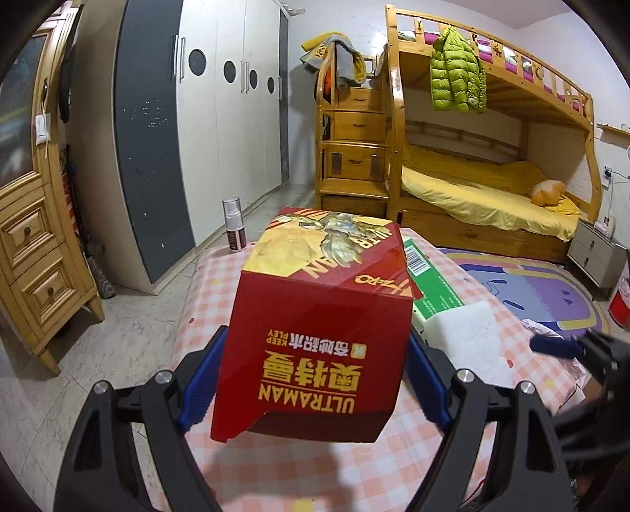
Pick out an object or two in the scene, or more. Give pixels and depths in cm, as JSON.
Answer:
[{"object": "red carton", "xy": [315, 335], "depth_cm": 9.5}, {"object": "checked table", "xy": [205, 284], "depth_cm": 34.3}, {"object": "bunk bed", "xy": [492, 197], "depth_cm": 127.7}]

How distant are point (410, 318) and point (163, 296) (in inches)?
45.75

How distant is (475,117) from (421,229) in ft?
6.573

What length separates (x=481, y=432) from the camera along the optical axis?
0.148 feet

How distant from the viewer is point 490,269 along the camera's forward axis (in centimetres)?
114.2

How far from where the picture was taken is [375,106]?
72.74 inches

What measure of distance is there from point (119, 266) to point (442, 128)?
10.100 feet

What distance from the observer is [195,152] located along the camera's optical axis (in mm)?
1091

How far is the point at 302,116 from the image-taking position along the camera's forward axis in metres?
2.382

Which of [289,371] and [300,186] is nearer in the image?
[289,371]

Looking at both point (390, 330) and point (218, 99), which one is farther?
point (218, 99)

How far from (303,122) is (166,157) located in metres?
1.987

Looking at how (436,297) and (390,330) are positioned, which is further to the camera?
(436,297)

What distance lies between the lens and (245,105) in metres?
1.468

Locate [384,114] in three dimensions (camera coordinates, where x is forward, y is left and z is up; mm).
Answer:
(1634, -576, 1240)

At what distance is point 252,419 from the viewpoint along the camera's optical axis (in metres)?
0.087

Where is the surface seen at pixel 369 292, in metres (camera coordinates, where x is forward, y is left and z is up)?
(0.101, -0.023, -0.011)

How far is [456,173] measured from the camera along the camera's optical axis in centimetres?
191.9
